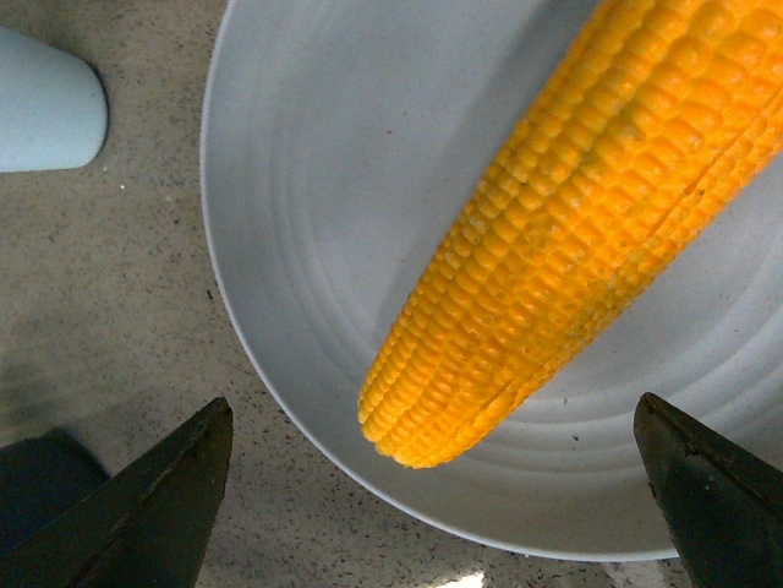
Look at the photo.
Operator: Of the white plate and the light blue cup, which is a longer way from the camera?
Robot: The light blue cup
